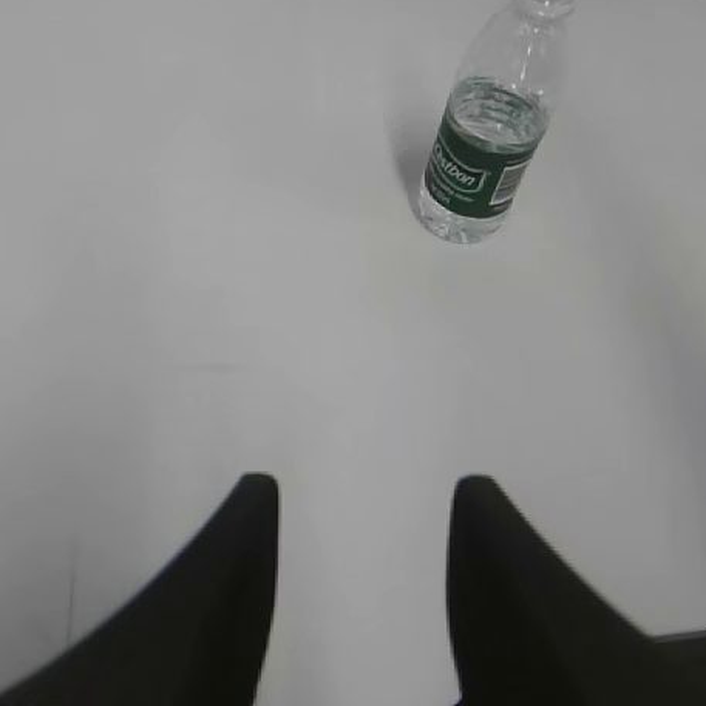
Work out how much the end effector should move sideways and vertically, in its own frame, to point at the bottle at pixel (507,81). right by 0.073 m, up by 0.041 m
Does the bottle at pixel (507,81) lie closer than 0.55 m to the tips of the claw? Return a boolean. true
